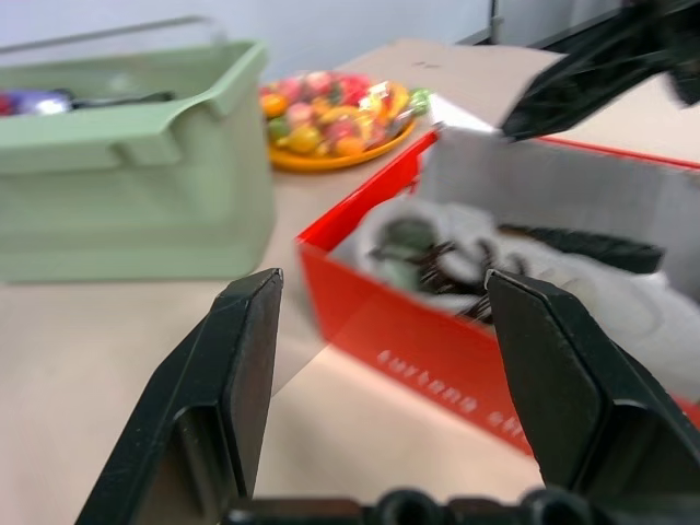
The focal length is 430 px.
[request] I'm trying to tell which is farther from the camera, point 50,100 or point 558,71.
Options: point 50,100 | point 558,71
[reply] point 50,100
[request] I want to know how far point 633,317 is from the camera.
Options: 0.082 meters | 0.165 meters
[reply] 0.165 meters
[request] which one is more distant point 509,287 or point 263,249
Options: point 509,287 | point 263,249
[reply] point 263,249
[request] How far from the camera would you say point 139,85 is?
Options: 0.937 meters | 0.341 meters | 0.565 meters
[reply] 0.341 meters
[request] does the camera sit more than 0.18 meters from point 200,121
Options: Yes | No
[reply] Yes
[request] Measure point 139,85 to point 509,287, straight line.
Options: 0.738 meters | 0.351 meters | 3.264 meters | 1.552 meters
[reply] 0.351 meters
